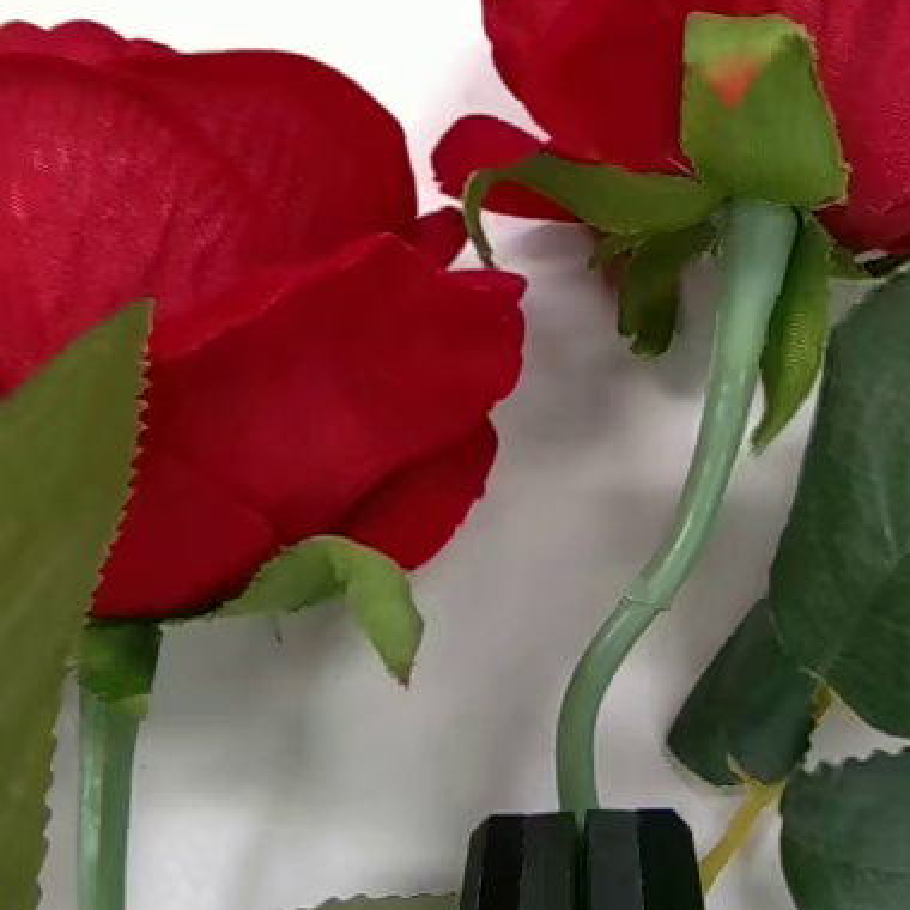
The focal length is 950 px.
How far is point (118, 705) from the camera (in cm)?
9.5
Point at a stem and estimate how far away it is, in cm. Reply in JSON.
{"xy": [755, 250], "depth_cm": 10.9}
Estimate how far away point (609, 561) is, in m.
0.133
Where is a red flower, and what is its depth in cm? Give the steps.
Position in the image: (305, 338)
Edges: (261, 53), (261, 563)
Size in the image = 563 - 53 = 510 px
Actual size: about 5.2 cm
Distance = focal length * actual size / size in the image = 950 * 5.2 / 510 = 9.7 cm
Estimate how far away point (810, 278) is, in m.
0.114
